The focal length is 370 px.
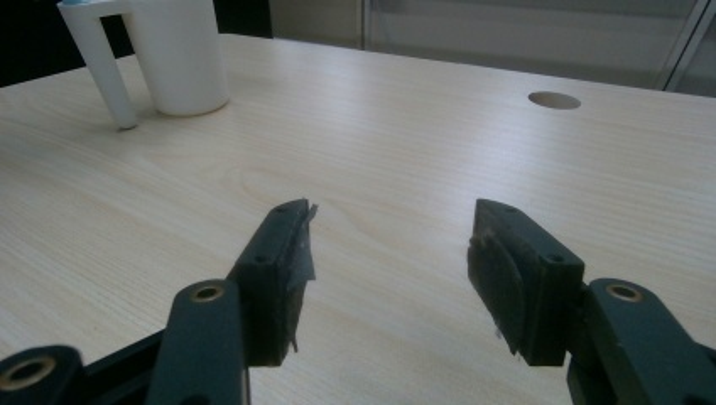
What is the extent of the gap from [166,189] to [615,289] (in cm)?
25.1

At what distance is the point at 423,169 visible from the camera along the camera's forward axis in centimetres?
26.5

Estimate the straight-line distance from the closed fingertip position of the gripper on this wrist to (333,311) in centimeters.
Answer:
7.1

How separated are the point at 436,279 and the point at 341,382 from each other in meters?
0.068

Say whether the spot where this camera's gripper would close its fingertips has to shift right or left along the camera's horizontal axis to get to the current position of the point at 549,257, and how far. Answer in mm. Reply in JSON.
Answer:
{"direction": "right", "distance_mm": 28}

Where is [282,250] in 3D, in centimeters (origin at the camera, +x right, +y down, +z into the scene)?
(-1.5, 1.0, 7.5)

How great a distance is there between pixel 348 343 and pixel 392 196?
0.109 meters

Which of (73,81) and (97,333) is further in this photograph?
(73,81)

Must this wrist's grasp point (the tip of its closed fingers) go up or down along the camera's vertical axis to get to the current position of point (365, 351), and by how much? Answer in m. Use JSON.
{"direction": "down", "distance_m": 0.055}

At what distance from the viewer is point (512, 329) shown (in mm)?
79

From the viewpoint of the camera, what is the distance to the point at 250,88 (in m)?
0.404

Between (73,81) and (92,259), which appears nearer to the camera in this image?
(92,259)

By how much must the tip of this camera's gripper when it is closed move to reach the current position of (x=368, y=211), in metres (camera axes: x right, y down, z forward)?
(-0.002, -0.001, 0.112)

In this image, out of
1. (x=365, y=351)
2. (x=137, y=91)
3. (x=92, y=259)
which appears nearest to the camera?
(x=365, y=351)

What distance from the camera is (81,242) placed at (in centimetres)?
20.3

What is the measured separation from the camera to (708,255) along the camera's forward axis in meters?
0.193

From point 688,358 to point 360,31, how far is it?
6.029 ft

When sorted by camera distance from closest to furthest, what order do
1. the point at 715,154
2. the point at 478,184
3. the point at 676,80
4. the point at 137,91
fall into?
the point at 478,184, the point at 715,154, the point at 137,91, the point at 676,80

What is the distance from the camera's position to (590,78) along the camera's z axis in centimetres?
141.4

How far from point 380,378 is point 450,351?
0.101 ft

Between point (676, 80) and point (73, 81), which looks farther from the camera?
point (676, 80)

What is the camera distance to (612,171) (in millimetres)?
262

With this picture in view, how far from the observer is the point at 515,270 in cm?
7.8

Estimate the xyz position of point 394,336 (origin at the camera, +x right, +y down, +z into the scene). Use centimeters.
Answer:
(1.6, 5.7, 15.5)

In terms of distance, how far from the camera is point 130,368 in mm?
60

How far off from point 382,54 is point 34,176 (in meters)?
0.412

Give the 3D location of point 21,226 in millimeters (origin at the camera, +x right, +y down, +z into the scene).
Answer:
(-198, 15, 214)
